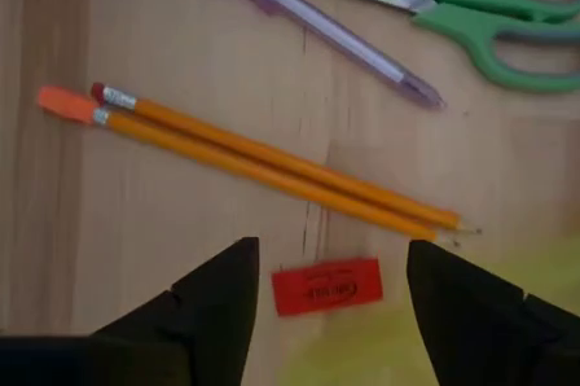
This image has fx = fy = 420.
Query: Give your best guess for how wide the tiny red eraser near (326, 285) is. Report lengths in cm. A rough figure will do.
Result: I'd say 2 cm.
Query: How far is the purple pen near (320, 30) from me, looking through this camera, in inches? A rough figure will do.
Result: Roughly 8 in from the viewpoint.
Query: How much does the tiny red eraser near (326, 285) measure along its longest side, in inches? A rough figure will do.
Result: 2 in.
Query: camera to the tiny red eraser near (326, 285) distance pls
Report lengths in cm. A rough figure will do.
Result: About 20 cm.
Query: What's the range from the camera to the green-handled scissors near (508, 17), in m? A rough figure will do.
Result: It's roughly 0.21 m from the lens.
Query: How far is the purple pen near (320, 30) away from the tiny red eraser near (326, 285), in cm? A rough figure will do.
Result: They're about 12 cm apart.
